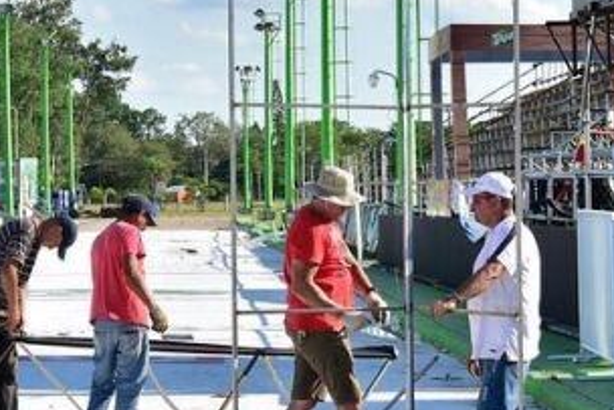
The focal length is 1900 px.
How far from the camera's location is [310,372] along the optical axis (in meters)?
11.2

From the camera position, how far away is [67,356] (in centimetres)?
2177

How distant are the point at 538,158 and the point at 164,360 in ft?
28.7

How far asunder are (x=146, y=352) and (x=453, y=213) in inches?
676

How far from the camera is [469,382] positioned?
18.5 meters

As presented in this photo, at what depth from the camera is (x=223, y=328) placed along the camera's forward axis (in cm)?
2541

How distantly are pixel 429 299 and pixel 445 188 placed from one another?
383cm

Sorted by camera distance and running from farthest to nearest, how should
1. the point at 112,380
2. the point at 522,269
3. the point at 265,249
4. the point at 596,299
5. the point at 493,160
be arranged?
the point at 265,249 → the point at 493,160 → the point at 596,299 → the point at 112,380 → the point at 522,269

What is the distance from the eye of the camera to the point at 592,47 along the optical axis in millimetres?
25615

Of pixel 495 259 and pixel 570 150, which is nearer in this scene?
pixel 495 259

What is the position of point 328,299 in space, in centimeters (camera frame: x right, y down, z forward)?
(12, 55, 1106)

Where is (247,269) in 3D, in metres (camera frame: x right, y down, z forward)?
(-1.42, 1.54, 45.54)

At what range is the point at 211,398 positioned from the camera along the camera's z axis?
1708cm

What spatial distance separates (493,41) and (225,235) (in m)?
32.5

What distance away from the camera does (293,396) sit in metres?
11.4

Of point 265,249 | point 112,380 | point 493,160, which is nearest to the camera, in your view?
point 112,380

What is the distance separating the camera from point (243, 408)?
54.0 feet

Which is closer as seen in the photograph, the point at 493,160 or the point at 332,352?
the point at 332,352

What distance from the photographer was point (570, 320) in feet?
71.3

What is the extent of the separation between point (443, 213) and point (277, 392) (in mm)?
15594

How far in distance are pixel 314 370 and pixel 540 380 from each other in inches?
246

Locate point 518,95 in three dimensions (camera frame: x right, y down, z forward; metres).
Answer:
(1.14, -0.59, 10.27)
